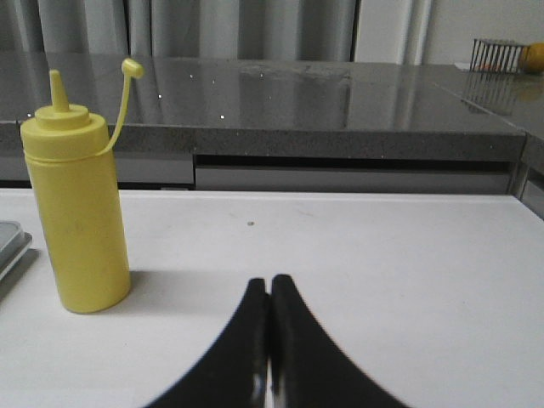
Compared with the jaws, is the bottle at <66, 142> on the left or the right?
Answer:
left
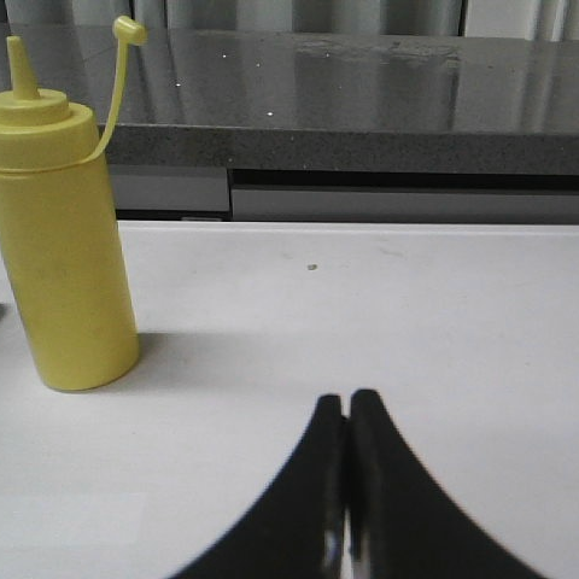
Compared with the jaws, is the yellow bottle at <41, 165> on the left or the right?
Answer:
left
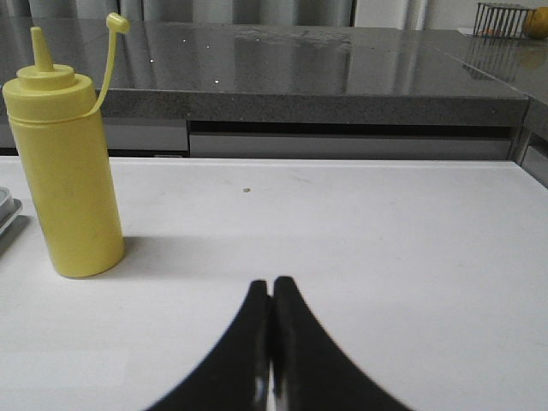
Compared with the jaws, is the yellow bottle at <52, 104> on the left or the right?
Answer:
left
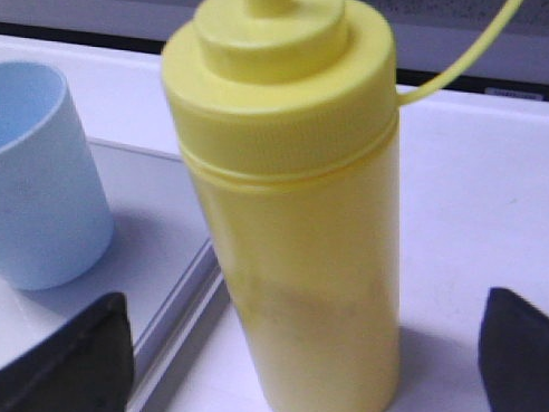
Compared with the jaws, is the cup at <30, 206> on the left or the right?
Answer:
left
